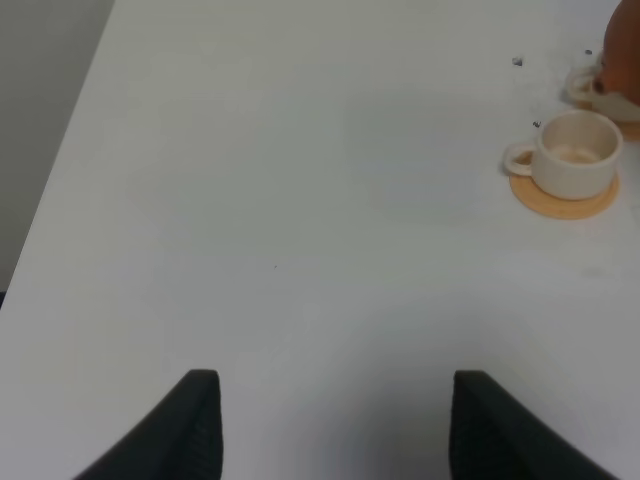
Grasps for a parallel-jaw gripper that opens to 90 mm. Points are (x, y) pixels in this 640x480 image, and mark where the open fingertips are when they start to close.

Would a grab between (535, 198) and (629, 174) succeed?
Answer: Yes

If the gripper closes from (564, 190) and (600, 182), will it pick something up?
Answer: No

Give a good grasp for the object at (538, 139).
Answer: [[507, 182], [622, 156]]

